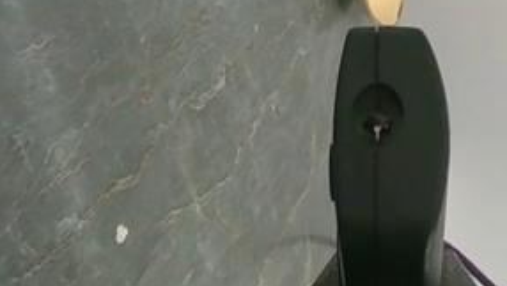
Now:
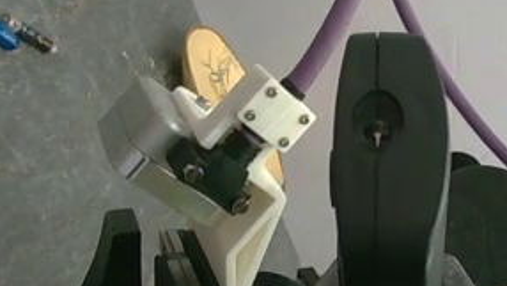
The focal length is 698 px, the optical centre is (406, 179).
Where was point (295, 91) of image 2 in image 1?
moved
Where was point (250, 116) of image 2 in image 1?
moved
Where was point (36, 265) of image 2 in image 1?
[123, 119]
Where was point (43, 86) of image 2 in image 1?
out of view
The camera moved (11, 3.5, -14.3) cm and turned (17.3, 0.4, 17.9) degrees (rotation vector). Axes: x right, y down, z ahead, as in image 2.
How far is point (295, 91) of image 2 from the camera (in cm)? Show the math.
In image 1: it moved, so can't triangulate
Depth ≈ 20.3 cm
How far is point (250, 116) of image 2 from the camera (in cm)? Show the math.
In image 1: it moved, so can't triangulate
Depth ≈ 20.1 cm
